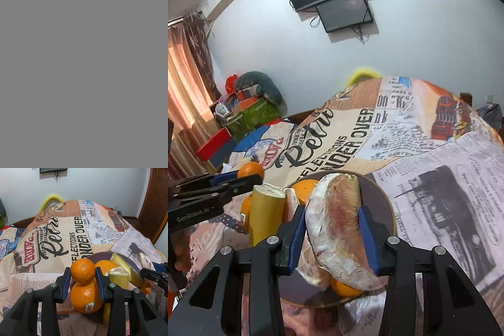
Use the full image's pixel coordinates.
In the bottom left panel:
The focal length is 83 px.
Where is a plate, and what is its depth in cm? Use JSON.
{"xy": [96, 256], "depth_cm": 21.7}
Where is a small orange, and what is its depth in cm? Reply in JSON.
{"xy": [83, 270], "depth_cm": 10.2}
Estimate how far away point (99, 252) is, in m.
0.226
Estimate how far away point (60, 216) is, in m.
0.412
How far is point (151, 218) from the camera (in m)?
1.400
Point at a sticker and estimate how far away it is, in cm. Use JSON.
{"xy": [89, 307], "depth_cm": 10.1}
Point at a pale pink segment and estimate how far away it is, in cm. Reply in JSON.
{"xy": [117, 269], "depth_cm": 13.4}
